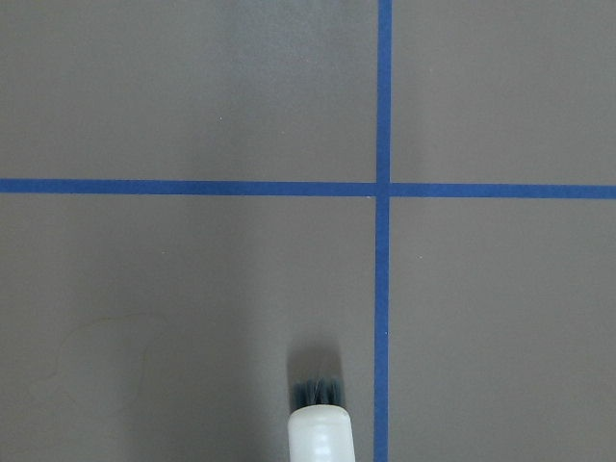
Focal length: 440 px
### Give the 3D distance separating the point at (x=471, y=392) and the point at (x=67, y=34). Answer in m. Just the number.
0.379

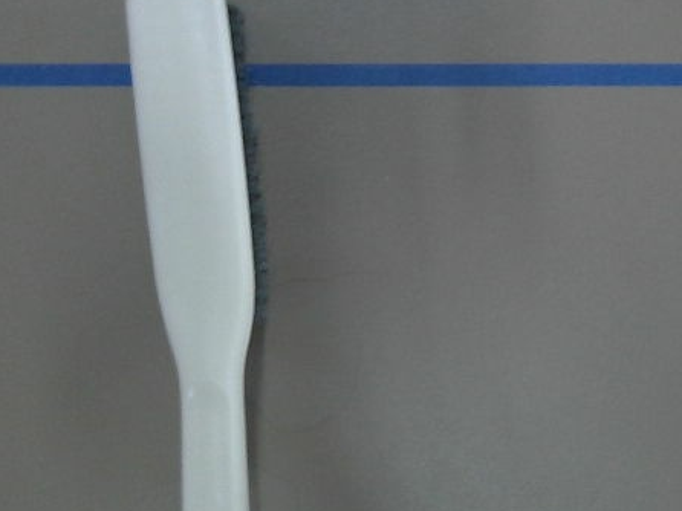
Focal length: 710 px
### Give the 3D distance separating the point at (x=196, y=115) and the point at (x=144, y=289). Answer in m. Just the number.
0.088

